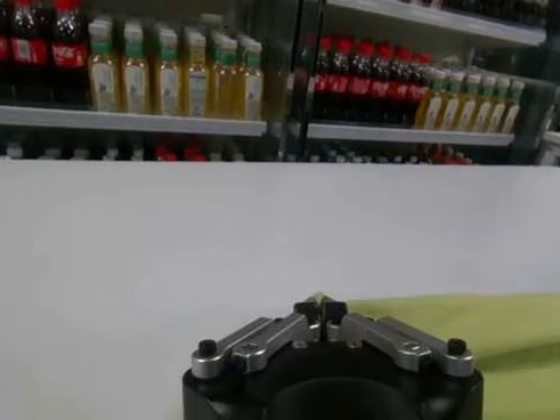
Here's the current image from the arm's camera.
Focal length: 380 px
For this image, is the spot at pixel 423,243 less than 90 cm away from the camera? yes
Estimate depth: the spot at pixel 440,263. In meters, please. 0.376 m
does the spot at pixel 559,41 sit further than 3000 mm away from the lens no
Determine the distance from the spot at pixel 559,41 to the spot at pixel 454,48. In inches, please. 15.6 in
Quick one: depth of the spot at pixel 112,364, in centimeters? 22.3 cm
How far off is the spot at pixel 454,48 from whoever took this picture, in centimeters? 155.0 cm
